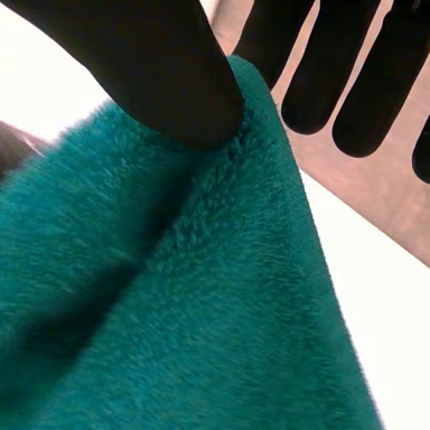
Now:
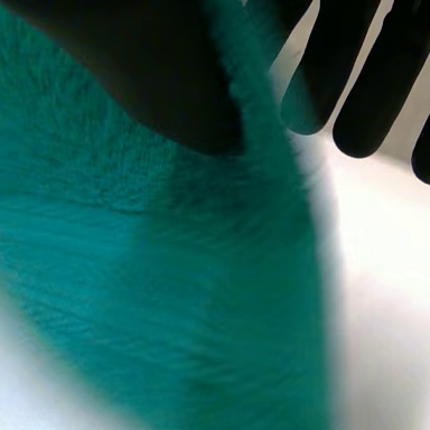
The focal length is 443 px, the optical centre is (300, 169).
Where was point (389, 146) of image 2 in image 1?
[377, 217]
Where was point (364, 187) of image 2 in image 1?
[339, 254]
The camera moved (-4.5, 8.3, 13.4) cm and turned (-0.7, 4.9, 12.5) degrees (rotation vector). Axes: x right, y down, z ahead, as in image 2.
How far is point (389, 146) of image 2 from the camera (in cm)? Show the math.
Same point in image 1: (377, 217)
Lens distortion: small
Without the rotation = (377, 217) rotated by (0.7, -4.9, -12.5) degrees = (347, 198)
Shift in y = 198 - 146 = 52 px
Pixels from centre = 198 - 169 = 29 px
Depth = (focal length * move down - pixels from centre * move ahead) / shift = (443 * 8.3 - 29 * 13.4) / 52 = (3676.9 - 388.6) / 52 = 3288.3 / 52 = 63.2 cm
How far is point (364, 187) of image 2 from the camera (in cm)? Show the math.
Same point in image 1: (339, 254)
Lens distortion: small
Without the rotation = (339, 254) rotated by (0.7, -4.9, -12.5) degrees = (318, 242)
Shift in y = 242 - 187 = 55 px
Pixels from centre = 242 - 169 = 73 px
Depth = (focal length * move down - pixels from centre * move ahead) / shift = (443 * 8.3 - 73 * 13.4) / 55 = (3676.9 - 978.2) / 55 = 2698.7 / 55 = 49.1 cm
